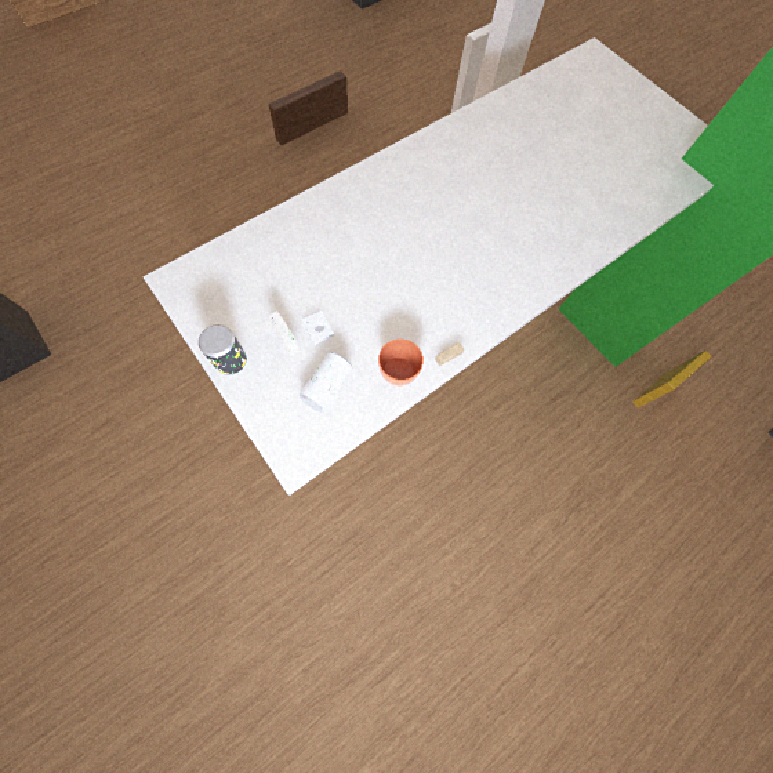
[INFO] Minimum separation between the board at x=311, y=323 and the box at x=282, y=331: 4 cm
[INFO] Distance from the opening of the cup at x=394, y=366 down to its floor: 7 cm
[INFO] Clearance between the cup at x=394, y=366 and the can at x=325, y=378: 6 cm
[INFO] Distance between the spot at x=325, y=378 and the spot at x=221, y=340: 23 cm
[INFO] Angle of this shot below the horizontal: 70°
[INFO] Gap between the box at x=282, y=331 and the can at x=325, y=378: 7 cm
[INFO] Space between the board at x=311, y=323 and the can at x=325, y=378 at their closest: 6 cm
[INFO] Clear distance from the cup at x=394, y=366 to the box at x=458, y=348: 5 cm
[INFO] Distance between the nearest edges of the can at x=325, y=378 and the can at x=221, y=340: 15 cm
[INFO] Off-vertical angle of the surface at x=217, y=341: 90°
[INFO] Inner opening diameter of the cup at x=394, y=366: 9 cm
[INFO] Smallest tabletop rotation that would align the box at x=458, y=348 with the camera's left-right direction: 32°
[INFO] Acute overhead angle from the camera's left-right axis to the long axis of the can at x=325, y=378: 59°
